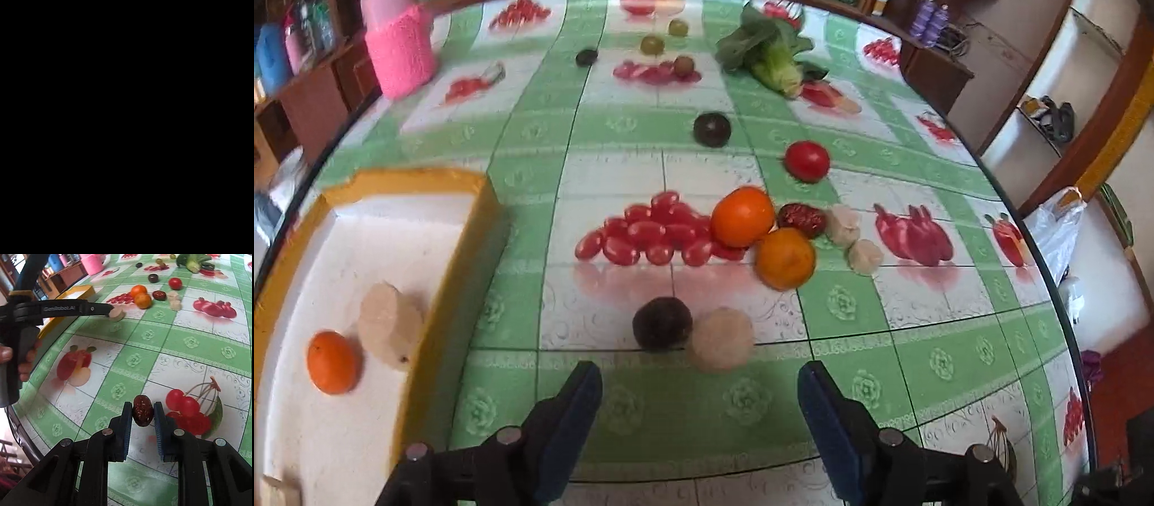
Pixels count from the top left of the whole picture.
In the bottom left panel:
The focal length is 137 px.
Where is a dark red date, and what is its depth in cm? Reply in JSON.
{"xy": [142, 410], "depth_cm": 11.7}
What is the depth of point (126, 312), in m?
0.255
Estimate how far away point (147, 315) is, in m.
0.237
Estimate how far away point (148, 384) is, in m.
0.169
